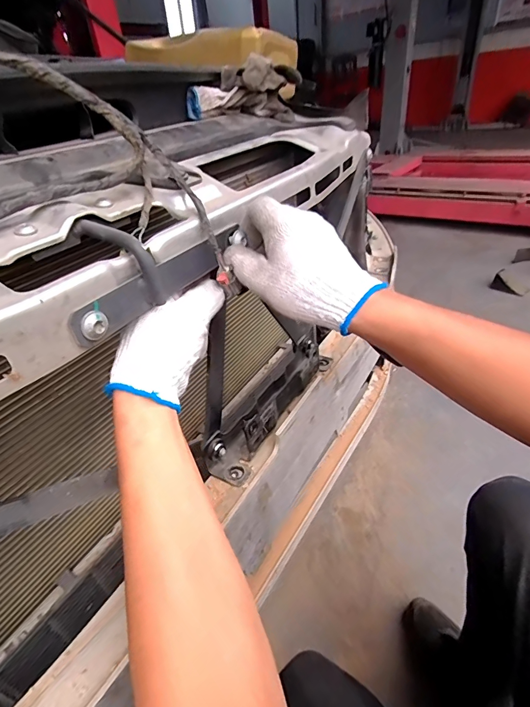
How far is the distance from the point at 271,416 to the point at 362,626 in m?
0.68

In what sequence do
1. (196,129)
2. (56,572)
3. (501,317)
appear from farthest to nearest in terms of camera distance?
(501,317) > (196,129) > (56,572)

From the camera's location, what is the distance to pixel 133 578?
0.23 metres

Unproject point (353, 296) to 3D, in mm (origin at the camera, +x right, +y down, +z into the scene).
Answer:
(66, -42, 287)

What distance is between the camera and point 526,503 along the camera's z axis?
1.645 ft

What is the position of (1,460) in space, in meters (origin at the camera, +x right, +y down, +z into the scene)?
(-0.229, 0.093, 0.337)

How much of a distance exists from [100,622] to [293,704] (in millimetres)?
425

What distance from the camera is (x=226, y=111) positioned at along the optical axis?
1.839 ft

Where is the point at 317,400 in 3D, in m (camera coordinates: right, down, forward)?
(0.062, 0.055, 0.453)

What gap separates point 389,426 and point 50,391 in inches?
43.39

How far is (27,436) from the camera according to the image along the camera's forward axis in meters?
0.36

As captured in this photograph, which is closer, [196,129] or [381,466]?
[196,129]

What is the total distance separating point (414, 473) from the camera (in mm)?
1101

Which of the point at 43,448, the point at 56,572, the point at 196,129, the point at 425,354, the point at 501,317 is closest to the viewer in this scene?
the point at 425,354

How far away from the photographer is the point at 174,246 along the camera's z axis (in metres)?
0.29

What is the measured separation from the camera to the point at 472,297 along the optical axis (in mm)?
1893

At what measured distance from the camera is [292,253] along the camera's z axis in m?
0.29

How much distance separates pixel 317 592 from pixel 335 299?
822 millimetres

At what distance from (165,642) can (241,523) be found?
0.14 metres

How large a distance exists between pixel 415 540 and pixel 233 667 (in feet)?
2.89

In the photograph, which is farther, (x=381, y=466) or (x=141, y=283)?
(x=381, y=466)

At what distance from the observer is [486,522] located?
0.52m

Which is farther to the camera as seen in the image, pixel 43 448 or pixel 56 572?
pixel 56 572
